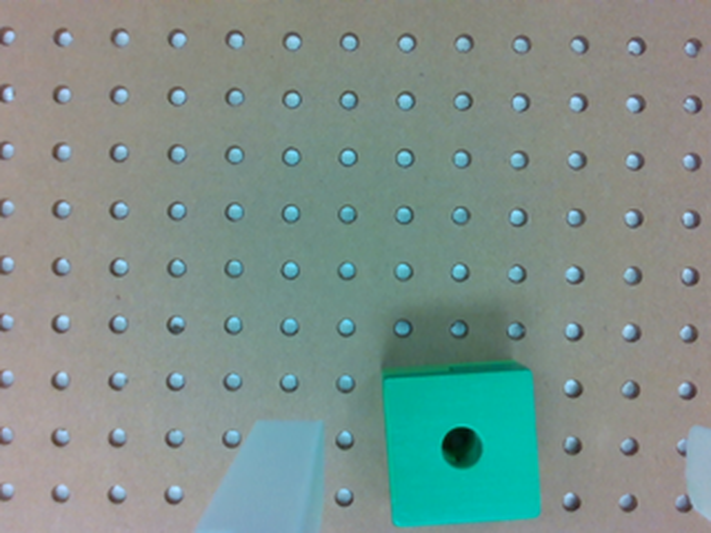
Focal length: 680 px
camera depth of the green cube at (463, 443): 37 cm
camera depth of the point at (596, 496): 39 cm
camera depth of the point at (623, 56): 39 cm
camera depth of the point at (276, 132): 38 cm
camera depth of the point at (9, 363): 39 cm
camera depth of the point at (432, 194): 39 cm
